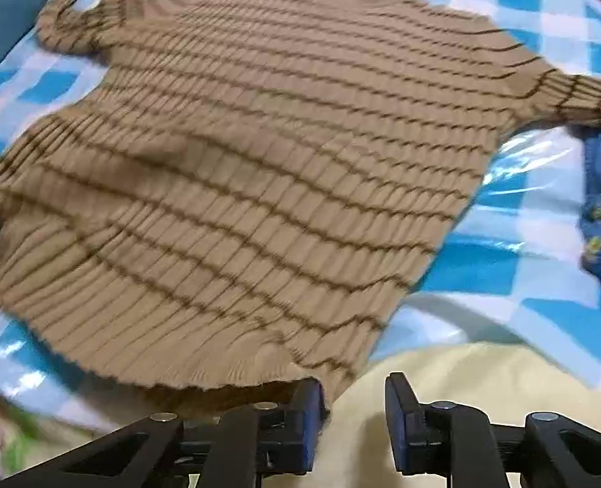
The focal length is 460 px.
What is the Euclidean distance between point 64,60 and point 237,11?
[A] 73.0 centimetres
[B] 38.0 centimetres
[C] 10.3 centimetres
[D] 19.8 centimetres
[D]
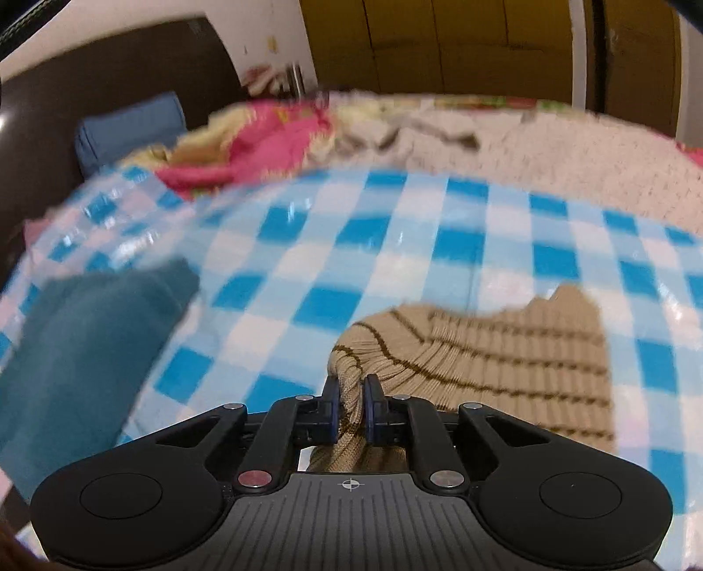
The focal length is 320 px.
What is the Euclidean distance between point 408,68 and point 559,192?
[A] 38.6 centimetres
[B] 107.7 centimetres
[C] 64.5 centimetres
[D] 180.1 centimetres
[D]
